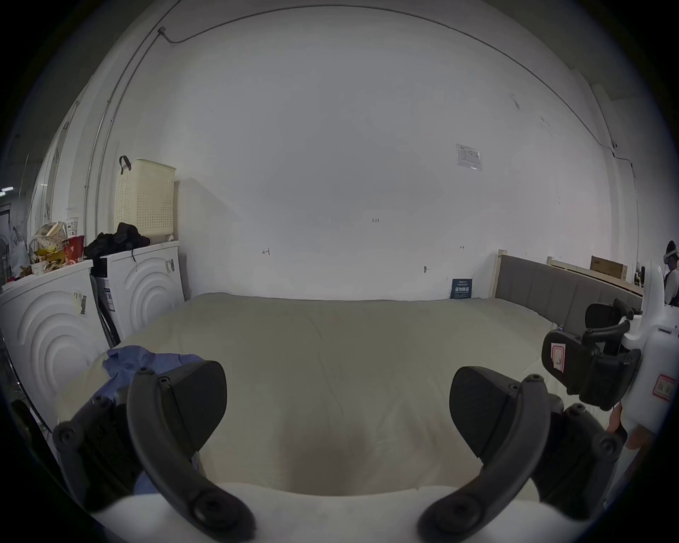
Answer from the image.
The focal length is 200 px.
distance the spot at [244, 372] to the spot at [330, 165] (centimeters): 108.6
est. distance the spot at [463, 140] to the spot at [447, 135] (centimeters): 12.9
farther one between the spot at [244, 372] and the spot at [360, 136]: spot at [360, 136]
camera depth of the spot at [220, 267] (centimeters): 115.1
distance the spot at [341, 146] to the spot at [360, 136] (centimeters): 13.3
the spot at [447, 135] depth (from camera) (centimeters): 100.5
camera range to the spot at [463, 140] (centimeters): 100.9
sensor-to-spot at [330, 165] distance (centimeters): 104.8
